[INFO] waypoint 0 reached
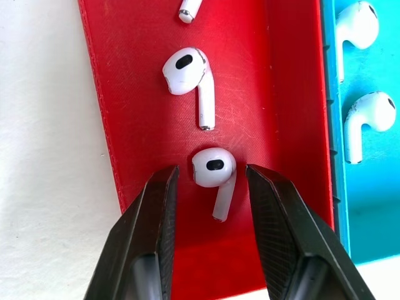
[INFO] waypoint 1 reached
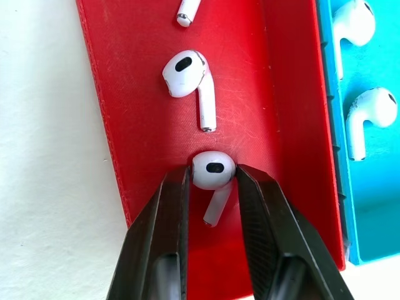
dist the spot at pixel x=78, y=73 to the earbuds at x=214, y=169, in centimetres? 6.7 cm
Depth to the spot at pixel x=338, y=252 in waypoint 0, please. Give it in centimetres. 5.8 cm
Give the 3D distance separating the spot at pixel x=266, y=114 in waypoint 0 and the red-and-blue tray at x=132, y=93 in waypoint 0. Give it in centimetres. 5.9 cm
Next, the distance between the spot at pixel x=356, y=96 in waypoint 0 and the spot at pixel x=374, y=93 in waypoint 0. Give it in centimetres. 0.8 cm
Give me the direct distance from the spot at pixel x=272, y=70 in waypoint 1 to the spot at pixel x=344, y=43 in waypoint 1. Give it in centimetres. 4.1 cm
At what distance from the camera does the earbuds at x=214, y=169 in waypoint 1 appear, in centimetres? 10.1 cm
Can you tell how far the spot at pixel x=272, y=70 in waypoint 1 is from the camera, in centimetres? 10.9 cm
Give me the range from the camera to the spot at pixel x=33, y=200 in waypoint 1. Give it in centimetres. 10.1 cm
